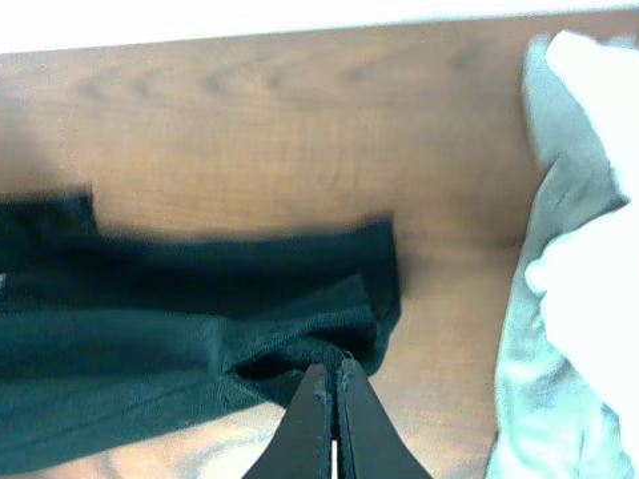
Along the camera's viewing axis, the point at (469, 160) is 48 centimeters out.
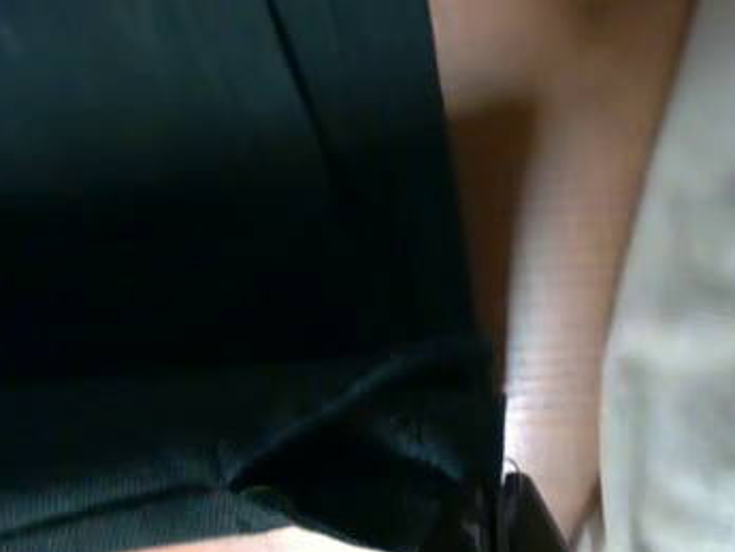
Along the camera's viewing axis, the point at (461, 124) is 15 centimeters out.
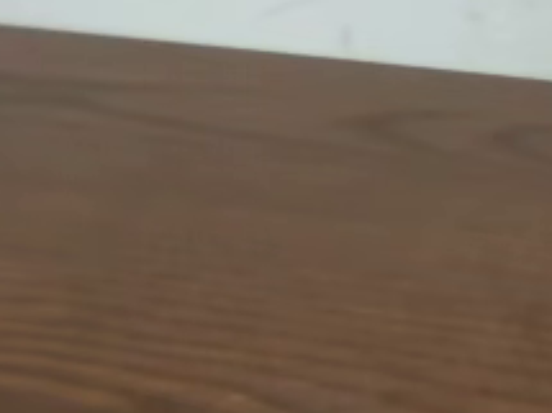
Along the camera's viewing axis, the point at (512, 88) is 57 centimeters out.
